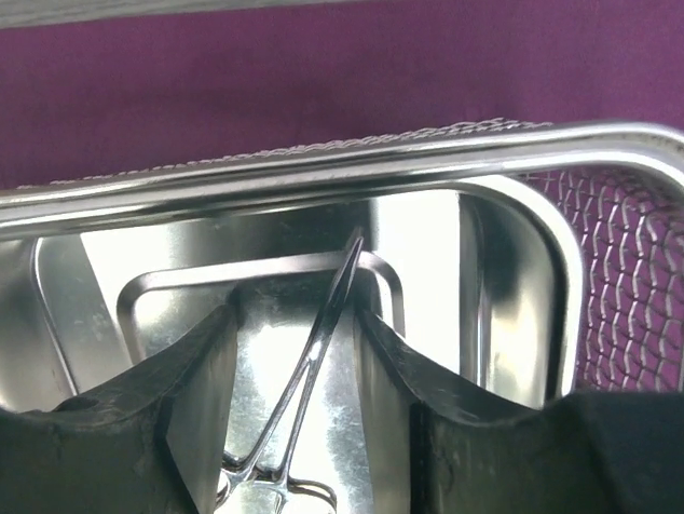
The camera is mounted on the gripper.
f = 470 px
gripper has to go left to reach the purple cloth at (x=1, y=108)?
Yep.
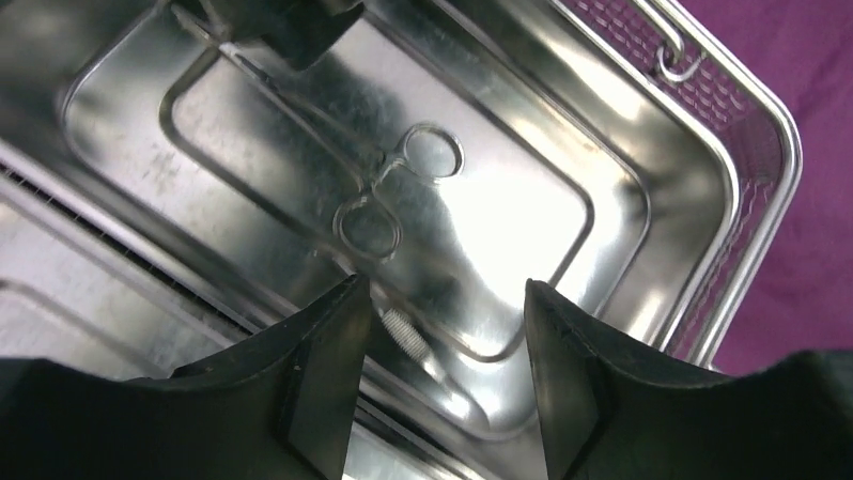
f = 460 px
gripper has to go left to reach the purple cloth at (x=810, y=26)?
Nope.
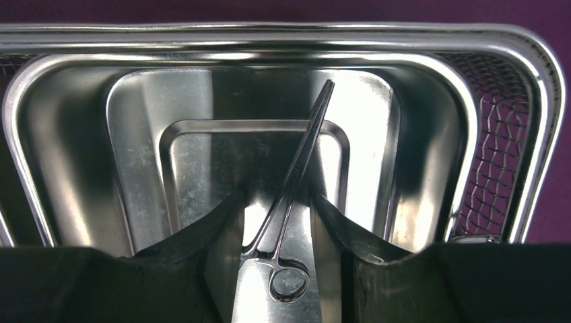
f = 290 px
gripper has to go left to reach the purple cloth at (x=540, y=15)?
Nope.
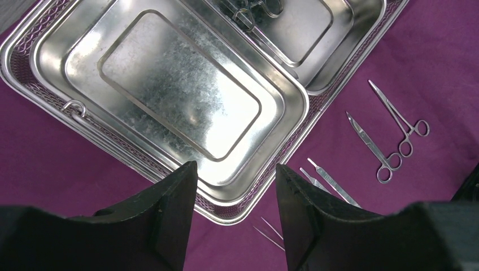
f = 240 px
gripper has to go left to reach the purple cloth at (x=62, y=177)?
Yep.
